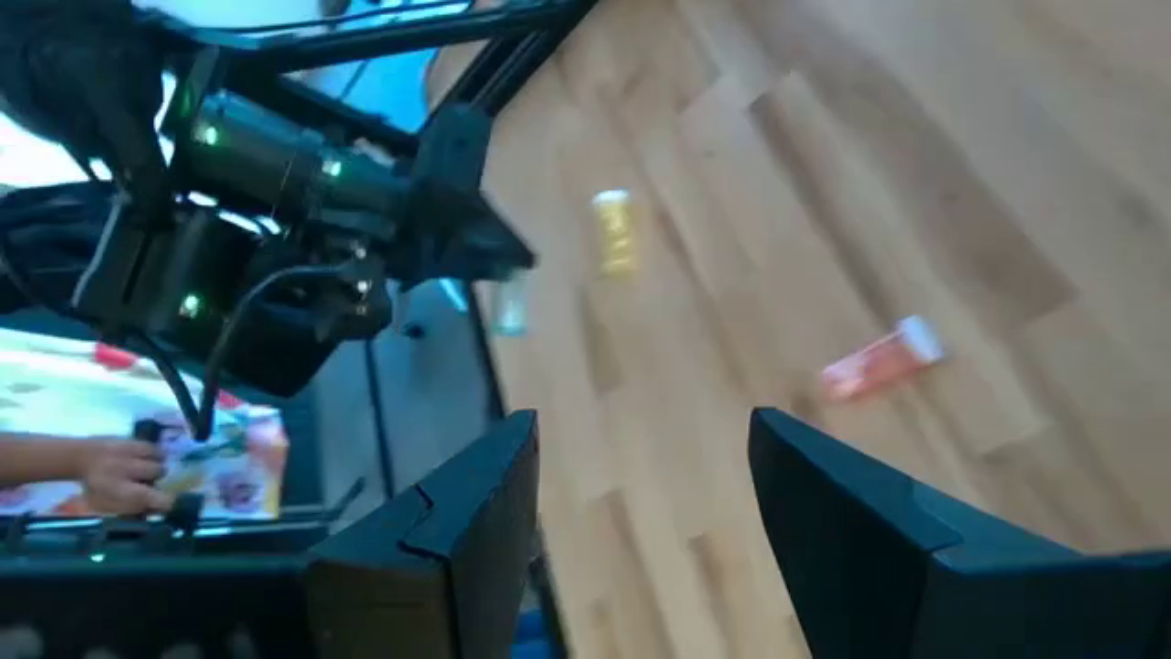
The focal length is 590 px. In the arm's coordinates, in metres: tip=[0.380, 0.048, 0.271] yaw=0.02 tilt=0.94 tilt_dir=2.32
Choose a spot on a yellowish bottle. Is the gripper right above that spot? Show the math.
Yellowish bottle: pixel (613, 233)
Spot straight below the gripper: (979, 480)
Gap right in the image ≈ -0.228 m
Gap up in the image ≈ 0.204 m
Image right, in the arm's axes = (cos(yaw), sin(yaw)) = (cos(0.02), sin(0.02)) = (1.000, 0.020)
Image up, in the arm's axes = (-sin(yaw), cos(yaw)) = (-0.020, 1.000)
Move = gap right · image right + gap up · image up = -0.228 · (1.000, 0.020) + 0.204 · (-0.020, 1.000) = (-0.232, 0.199) m
Goal = tip + move = (0.380, 0.048) + (-0.232, 0.199) = (0.148, 0.247) m
Distance to move = √((-0.232)² + 0.199²) = 0.306 m
Lined up (within 0.02 m)? 0.306 ≥ 0.02, so no
